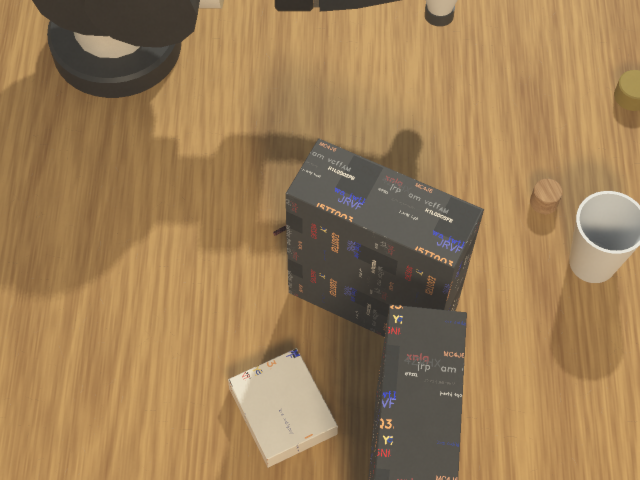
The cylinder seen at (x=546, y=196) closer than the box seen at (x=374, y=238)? no
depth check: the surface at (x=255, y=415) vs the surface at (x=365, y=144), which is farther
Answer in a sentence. Comparing the surface at (x=365, y=144) and the surface at (x=255, y=415), the more distant object is the surface at (x=365, y=144).
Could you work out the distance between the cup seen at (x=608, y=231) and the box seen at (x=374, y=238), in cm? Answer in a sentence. The distance separating the cup seen at (x=608, y=231) and the box seen at (x=374, y=238) is roughly 30.5 centimetres.
